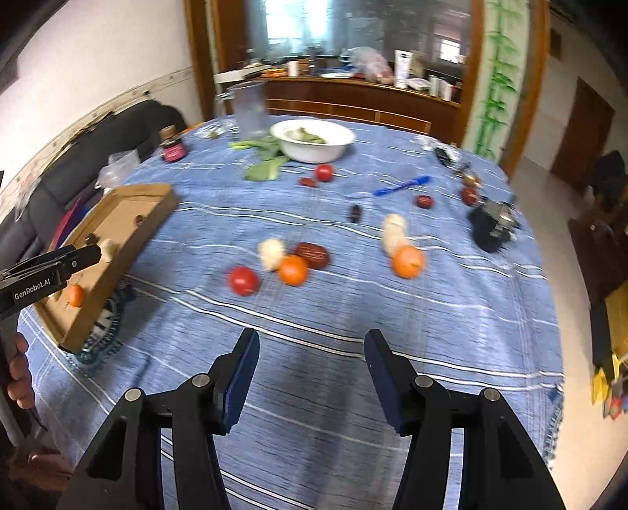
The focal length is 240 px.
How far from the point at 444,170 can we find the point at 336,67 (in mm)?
896

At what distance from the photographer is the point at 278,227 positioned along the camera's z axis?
12.34 inches

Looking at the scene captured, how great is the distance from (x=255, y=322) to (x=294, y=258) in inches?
3.01

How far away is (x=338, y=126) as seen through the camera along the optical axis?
0.447m

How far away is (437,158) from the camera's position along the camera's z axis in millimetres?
454

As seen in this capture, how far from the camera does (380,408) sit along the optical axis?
16.9 centimetres

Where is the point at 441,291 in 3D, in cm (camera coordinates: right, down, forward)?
(14.4, 4.0, 24.4)

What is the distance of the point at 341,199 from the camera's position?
352mm

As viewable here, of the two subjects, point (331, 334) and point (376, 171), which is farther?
point (376, 171)

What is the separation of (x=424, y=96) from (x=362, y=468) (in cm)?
100.8

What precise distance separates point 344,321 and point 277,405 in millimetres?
102

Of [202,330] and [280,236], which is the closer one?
[202,330]

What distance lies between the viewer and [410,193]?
370mm

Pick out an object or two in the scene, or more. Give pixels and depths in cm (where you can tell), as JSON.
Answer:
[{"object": "clear jug", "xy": [248, 106]}, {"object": "blue spoon", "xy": [401, 186], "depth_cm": 37.5}, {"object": "dark jar", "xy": [172, 148], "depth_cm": 46.3}, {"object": "red tomato", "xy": [243, 280], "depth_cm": 23.3}, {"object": "dark date", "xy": [311, 254], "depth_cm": 25.7}, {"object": "white bowl", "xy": [314, 141]}]

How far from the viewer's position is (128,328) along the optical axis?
0.213 meters

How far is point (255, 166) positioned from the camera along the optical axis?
42.3cm

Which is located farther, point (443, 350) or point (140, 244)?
point (140, 244)

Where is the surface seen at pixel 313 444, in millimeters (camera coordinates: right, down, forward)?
(0, 150, 149)
